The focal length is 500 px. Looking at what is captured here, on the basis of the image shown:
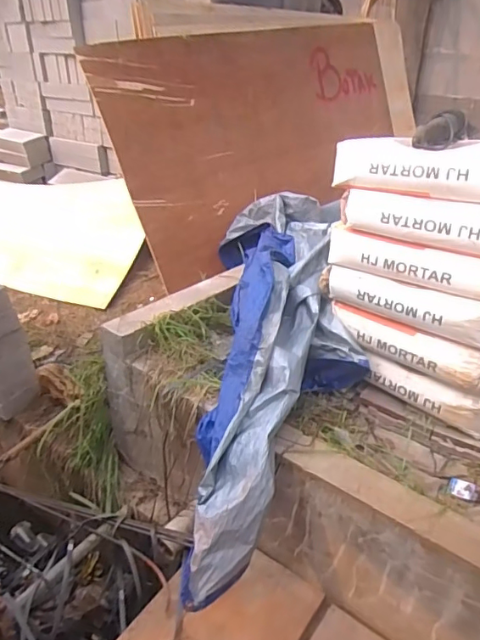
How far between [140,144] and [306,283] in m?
0.985

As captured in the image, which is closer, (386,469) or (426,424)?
(386,469)

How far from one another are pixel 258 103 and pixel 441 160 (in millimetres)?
1573

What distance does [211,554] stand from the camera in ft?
3.993

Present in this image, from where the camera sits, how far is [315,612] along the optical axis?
1.430m

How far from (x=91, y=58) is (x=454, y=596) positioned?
2060 mm

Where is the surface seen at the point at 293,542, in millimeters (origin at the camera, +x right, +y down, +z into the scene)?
(160, 663, 1497)

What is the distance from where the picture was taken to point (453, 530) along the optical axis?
117.5cm

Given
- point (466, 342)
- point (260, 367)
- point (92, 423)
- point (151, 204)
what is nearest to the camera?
point (466, 342)

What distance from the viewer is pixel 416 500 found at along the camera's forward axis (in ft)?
4.103

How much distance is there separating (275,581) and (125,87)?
186.7cm

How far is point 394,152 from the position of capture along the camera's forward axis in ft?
4.237

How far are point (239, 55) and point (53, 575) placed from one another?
2.322 meters

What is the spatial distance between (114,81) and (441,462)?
1.794m

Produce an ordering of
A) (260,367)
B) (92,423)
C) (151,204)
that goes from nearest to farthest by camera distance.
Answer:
(260,367) → (92,423) → (151,204)

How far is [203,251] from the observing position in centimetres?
239.9

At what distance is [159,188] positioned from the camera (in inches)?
87.63

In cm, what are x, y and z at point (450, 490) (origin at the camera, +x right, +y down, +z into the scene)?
(55.2, 44.5, 131.6)

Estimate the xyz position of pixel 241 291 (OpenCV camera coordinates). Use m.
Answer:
(0.004, -0.095, 1.679)

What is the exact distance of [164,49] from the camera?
2071 mm

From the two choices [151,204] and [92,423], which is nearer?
[92,423]

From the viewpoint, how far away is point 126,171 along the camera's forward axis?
211.7 cm
